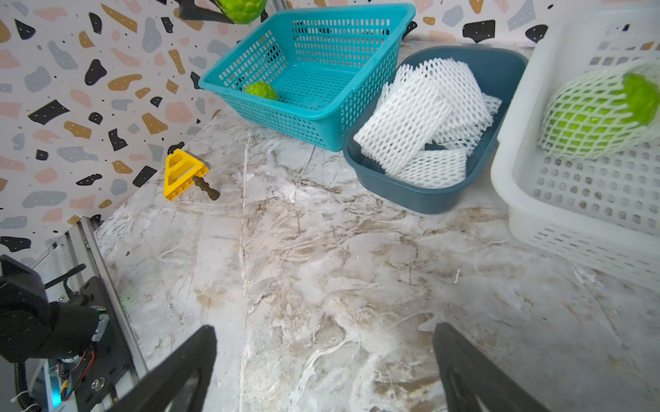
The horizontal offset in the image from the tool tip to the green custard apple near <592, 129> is 26 cm to the right.
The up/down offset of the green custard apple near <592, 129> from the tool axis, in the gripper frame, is 5 cm up.
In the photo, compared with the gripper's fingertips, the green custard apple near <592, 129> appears higher.
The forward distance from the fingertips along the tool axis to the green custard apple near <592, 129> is 17 cm.
